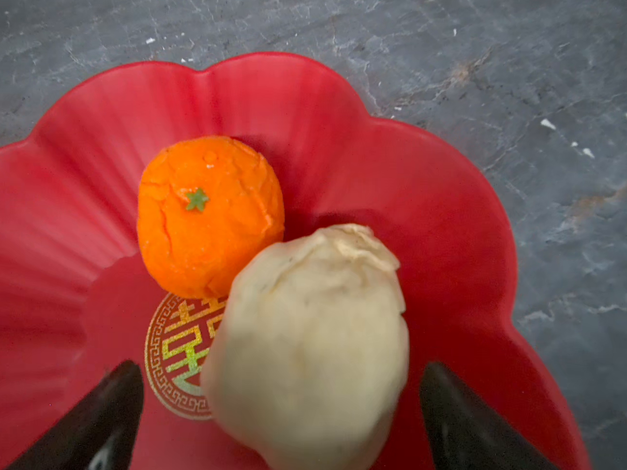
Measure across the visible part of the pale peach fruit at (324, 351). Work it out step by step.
True size ≈ 5.9 cm
Edges: (223, 317), (406, 379)
Apparent size = √((406 - 223)² + (379 - 317)²) = 193 px
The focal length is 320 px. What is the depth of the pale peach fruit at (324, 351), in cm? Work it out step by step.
Depth = focal length · true size / apparent size = 320 · 5.9 / 193 = 9.8 cm
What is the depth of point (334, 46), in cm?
23.7
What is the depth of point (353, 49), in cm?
23.4
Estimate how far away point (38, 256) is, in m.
0.163
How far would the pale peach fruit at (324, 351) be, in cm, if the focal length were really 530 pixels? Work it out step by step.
Depth = focal length · true size / apparent size = 530 · 5.9 / 193 = 16.2 cm
